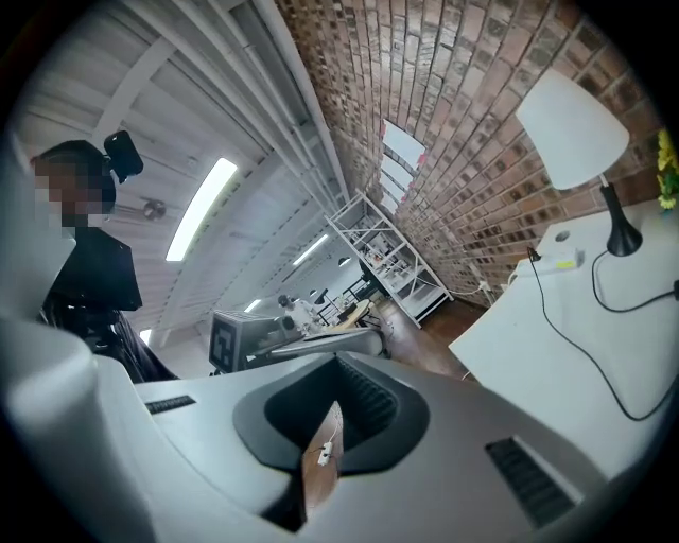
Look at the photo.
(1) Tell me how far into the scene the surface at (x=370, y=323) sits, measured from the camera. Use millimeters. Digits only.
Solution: 3203
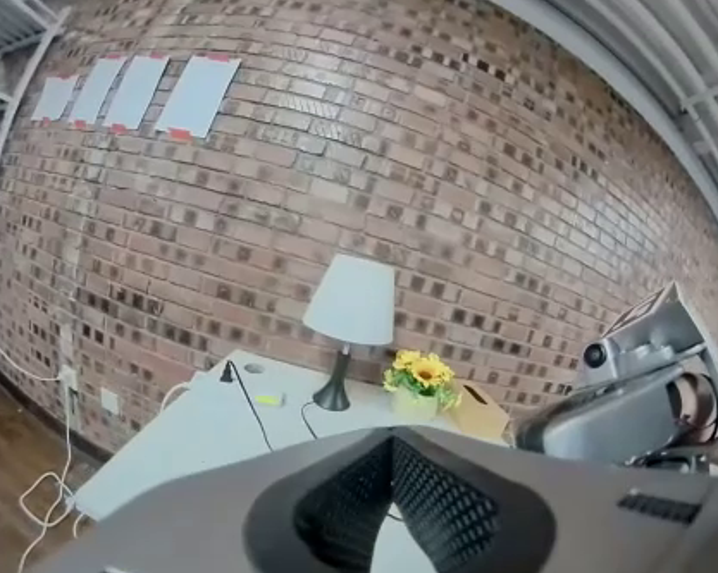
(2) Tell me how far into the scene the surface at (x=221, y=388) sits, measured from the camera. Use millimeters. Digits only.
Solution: 491
